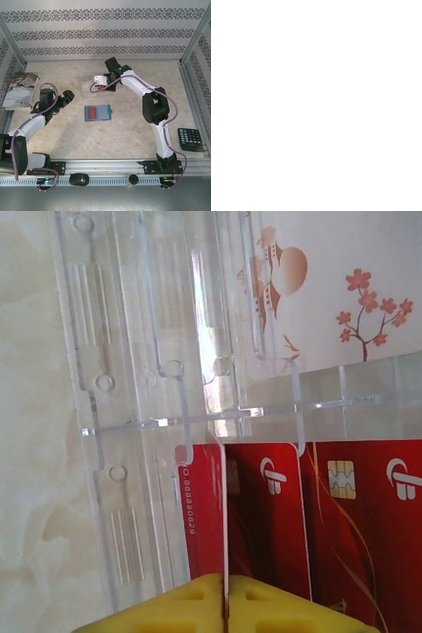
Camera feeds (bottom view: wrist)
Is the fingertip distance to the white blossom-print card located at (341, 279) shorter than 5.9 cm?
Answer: nope
